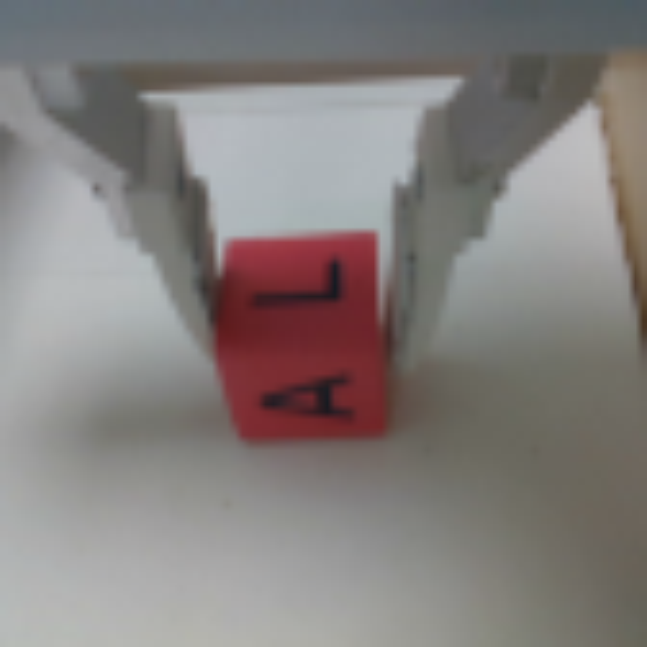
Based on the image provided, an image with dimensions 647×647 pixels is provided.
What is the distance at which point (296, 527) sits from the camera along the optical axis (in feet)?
0.588

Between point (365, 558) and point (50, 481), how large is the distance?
0.256 ft

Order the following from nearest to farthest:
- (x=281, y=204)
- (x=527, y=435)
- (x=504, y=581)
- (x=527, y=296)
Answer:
(x=504, y=581), (x=527, y=435), (x=527, y=296), (x=281, y=204)

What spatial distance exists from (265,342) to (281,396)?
17 mm

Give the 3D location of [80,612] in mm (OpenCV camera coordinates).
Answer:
(-53, 61, 173)

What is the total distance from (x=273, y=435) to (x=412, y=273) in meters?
0.050

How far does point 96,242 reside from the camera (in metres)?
0.244

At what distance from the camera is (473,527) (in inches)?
6.86

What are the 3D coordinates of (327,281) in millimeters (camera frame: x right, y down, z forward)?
(-1, -9, 174)

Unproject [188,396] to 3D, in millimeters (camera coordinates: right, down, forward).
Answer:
(-36, 18, 204)

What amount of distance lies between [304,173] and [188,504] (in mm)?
114

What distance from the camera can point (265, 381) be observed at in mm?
173

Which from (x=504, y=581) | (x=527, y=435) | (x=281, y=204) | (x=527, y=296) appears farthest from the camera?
(x=281, y=204)

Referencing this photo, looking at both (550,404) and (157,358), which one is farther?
(157,358)

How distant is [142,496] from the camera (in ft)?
0.618

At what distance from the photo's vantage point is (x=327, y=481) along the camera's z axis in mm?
185

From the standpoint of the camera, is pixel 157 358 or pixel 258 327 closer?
pixel 258 327

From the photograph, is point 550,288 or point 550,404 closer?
point 550,404

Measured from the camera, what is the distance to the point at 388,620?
0.539ft

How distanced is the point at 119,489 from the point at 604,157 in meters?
0.165

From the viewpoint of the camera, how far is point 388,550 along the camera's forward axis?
0.569 ft

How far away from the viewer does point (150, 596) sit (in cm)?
17.3
